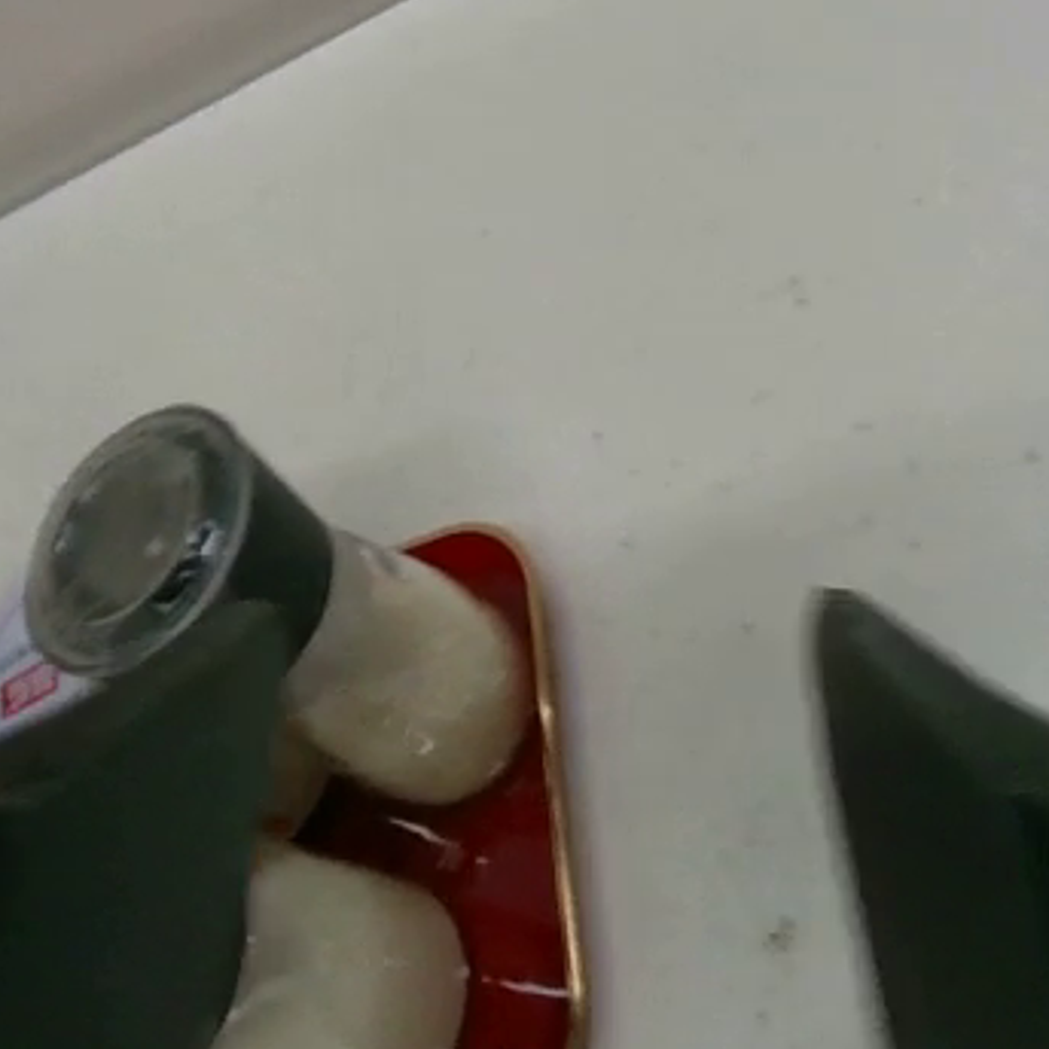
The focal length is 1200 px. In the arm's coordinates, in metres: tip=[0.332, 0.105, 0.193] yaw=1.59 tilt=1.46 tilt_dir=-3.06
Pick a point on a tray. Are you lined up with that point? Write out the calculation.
Tray: pixel (495, 852)
Going straight down, the gripper lands at: (916, 902)
Offset right in the picture ≈ -0.111 m
Offset up in the picture ≈ 0.025 m
Picture right, in the arm's axes = (cos(yaw), sin(yaw)) = (cos(1.59), sin(1.59)) = (-0.019, 1.000)
Picture up, in the arm's axes = (-sin(yaw), cos(yaw)) = (-1.000, -0.019)
Move = offset right × picture right + offset up × picture up = -0.111 × (-0.019, 1.000) + 0.025 × (-1.000, -0.019) = (-0.023, -0.111) m
Target = tip + move = (0.332, 0.105) + (-0.023, -0.111) = (0.309, -0.006) m
Length of the move = √((-0.023)² + (-0.111)²) = 0.113 m
Lined up (within 0.02 m)? 0.113 ≥ 0.02, so no
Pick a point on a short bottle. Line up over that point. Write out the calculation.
Short bottle: pixel (169, 526)
Going straight down, the gripper lands at: (916, 902)
Offset right in the picture ≈ -0.107 m
Offset up in the picture ≈ 0.060 m
Picture right, in the arm's axes = (cos(yaw), sin(yaw)) = (cos(1.59), sin(1.59)) = (-0.019, 1.000)
Picture up, in the arm's axes = (-sin(yaw), cos(yaw)) = (-1.000, -0.019)
Move = offset right × picture right + offset up × picture up = -0.107 × (-0.019, 1.000) + 0.060 × (-1.000, -0.019) = (-0.058, -0.108) m
Target = tip + move = (0.332, 0.105) + (-0.058, -0.108) = (0.274, -0.003) m
Length of the move = √((-0.058)² + (-0.108)²) = 0.123 m
Already lined up (within 0.02 m)? 0.123 ≥ 0.02, so no
